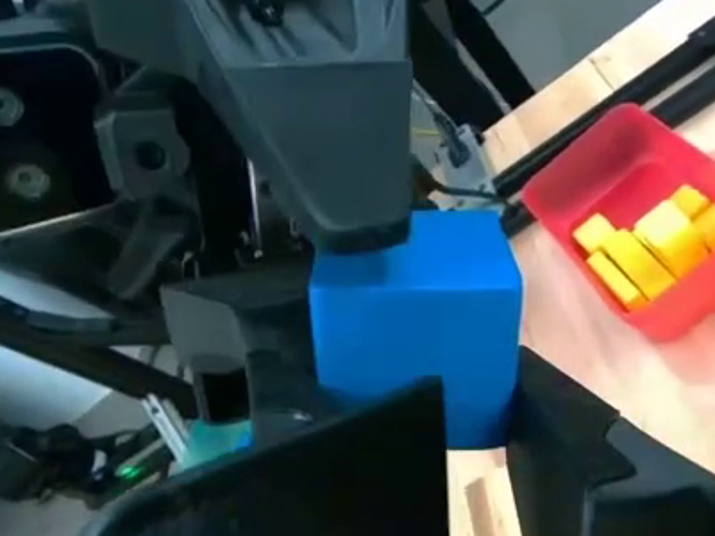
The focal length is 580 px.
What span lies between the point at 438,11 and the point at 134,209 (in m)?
0.89

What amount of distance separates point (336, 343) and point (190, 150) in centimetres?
8.2

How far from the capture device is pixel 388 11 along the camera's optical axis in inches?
4.07

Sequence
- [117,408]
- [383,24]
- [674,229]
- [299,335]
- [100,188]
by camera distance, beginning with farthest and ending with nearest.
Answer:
1. [117,408]
2. [674,229]
3. [100,188]
4. [299,335]
5. [383,24]

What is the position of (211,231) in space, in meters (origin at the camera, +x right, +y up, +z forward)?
(-0.037, 0.010, 0.160)

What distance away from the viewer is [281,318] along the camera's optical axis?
0.440ft

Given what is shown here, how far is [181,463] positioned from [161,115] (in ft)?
2.05

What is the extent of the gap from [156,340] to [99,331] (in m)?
0.05

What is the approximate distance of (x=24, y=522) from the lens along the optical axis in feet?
10.20

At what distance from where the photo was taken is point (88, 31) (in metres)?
0.14

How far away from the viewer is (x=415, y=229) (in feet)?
0.33

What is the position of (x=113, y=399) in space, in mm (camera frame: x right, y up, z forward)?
(-1241, -682, 3244)

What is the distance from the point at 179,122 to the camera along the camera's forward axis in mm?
144

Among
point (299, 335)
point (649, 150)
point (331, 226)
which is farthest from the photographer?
point (649, 150)

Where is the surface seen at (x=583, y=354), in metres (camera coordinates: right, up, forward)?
(0.186, -0.072, 0.455)

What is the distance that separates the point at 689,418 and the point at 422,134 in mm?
457

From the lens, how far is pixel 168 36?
0.10 meters

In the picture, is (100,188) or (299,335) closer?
(299,335)

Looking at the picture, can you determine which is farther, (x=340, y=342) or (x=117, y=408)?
(x=117, y=408)

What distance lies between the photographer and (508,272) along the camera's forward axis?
0.08 m

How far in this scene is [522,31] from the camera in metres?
2.29

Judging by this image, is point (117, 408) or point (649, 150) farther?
point (117, 408)

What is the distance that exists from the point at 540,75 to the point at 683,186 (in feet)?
5.81
